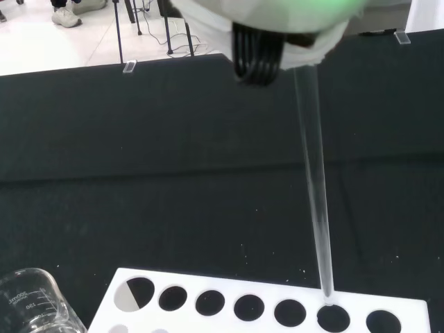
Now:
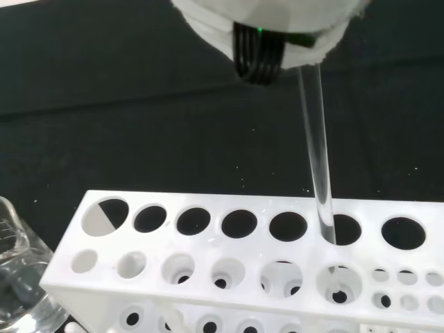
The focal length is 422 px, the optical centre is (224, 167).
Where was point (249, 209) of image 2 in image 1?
[257, 294]
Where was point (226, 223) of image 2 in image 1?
[237, 306]
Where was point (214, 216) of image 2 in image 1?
[228, 299]
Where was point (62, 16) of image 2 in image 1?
[84, 90]
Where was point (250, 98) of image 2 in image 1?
[253, 181]
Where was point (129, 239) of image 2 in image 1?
[155, 317]
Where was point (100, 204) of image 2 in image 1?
[128, 281]
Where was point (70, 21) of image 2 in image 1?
[91, 96]
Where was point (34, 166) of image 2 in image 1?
[57, 233]
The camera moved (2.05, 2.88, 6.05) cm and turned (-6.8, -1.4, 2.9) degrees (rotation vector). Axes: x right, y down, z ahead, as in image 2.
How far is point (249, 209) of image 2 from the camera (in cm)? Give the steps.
Same point in image 1: (257, 294)
Lens distortion: small
Corrected for the turn = (257, 294) rotated by (6.8, 1.4, -2.9) degrees = (271, 239)
Parallax in y = 239 - 209 = 30 px
Pixels from centre = 239 - 167 = 72 px
Depth = (focal length * move down - pixels from centre * move ahead) / parallax = (422 * 2.88 - 72 * 6.05) / 30 = (1215.36 - 435.6) / 30 = 779.76 / 30 = 26.0 cm
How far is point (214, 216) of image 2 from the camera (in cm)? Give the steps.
Same point in image 1: (228, 299)
Lens distortion: small
Corrected for the turn = (228, 299) rotated by (6.8, 1.4, -2.9) degrees = (243, 245)
Parallax in x = 243 - 214 = 29 px
Pixels from centre = 243 - 224 = 19 px
Depth = (focal length * move right - pixels from centre * move ahead) / parallax = (422 * 2.05 - 19 * 6.05) / 29 = (865.1 - 114.95) / 29 = 750.15 / 29 = 25.9 cm
